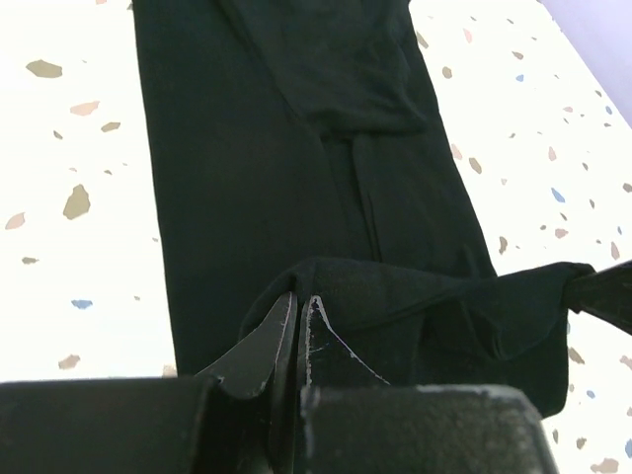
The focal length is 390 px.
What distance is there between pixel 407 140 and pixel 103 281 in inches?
10.15

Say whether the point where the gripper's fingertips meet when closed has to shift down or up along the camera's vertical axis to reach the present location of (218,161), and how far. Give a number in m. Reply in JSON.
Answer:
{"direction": "up", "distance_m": 0.080}

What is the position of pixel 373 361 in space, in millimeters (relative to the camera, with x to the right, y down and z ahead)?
(33, 78, 246)

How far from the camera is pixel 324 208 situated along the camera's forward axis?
11.19 inches

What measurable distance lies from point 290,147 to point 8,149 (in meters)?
0.178

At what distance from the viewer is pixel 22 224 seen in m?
0.220

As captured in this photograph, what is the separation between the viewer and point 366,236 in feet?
0.950

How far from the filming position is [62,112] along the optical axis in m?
0.251

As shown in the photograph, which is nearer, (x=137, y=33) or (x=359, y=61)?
(x=137, y=33)

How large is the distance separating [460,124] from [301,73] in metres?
0.168

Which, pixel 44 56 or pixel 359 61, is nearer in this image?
pixel 44 56

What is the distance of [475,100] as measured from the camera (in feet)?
1.325

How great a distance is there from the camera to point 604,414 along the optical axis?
1.029 ft

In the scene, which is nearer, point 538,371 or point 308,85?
point 538,371

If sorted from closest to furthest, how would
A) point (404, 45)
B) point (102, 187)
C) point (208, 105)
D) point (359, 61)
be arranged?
point (102, 187) → point (208, 105) → point (359, 61) → point (404, 45)

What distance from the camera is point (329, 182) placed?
0.961ft

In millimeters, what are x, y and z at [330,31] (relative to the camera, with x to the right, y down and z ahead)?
(7, -191, 348)

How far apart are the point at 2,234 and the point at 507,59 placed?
510mm

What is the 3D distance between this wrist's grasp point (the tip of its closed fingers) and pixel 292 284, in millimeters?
11

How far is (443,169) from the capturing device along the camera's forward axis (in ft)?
1.114

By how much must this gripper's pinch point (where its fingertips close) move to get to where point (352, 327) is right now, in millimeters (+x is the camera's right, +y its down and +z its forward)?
(26, 29, 87)

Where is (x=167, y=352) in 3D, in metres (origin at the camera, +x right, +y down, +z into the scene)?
(-0.090, 0.065, 0.222)

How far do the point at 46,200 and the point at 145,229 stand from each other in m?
0.058

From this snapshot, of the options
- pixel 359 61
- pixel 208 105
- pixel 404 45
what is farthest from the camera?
pixel 404 45

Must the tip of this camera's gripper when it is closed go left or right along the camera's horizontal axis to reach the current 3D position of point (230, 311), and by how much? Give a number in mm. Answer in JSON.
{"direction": "left", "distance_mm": 49}

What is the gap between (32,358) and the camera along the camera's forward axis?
0.199m

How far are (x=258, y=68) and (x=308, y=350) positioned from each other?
27.7cm
